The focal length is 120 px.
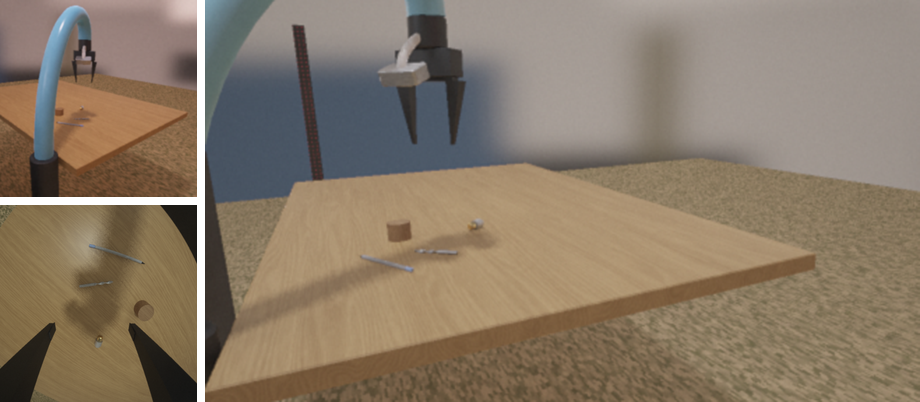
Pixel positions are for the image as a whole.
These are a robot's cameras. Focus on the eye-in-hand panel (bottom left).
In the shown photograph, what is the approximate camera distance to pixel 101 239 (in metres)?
0.25

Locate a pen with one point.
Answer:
[116, 253]

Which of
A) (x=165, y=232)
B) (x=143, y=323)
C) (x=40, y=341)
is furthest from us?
(x=143, y=323)

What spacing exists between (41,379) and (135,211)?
0.66 m

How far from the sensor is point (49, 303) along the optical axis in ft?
0.98

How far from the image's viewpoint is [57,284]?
0.28 m

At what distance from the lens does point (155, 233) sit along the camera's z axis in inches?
9.89

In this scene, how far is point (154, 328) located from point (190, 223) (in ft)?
1.68

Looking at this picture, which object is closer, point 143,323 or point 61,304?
point 61,304

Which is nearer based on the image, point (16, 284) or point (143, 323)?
point (16, 284)

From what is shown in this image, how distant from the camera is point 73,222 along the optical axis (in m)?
0.23

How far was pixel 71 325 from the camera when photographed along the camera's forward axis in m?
0.33

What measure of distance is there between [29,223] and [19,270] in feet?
0.41

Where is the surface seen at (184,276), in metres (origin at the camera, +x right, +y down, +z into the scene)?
(0.250, -0.076, 0.293)

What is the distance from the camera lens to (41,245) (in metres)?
0.25

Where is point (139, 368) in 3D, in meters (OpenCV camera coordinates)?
(0.159, 0.244, 0.406)

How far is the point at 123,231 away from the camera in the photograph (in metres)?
0.25

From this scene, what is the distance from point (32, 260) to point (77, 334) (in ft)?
0.76

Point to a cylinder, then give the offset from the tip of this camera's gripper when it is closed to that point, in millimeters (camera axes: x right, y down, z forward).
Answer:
[143, 310], offset (115, -4, 172)

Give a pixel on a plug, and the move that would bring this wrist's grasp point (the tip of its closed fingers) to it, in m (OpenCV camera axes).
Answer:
(98, 341), offset (0.007, 0.084, 0.216)
